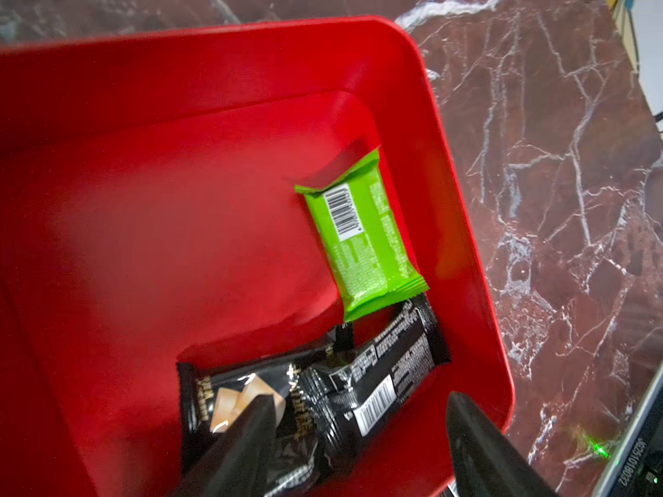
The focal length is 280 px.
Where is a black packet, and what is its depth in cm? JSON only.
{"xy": [388, 379], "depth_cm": 14.9}
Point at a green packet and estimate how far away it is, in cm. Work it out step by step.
Location: (361, 235)
Edges: (339, 176), (387, 305)
Apparent size = √((387 - 339)² + (305 - 176)²) = 138 px
Actual size ≈ 7.2 cm
Depth = focal length · actual size / apparent size = 280 · 7.2 / 138 = 14.6 cm
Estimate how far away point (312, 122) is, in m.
0.16
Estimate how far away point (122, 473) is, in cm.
12.4
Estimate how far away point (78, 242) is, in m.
0.12
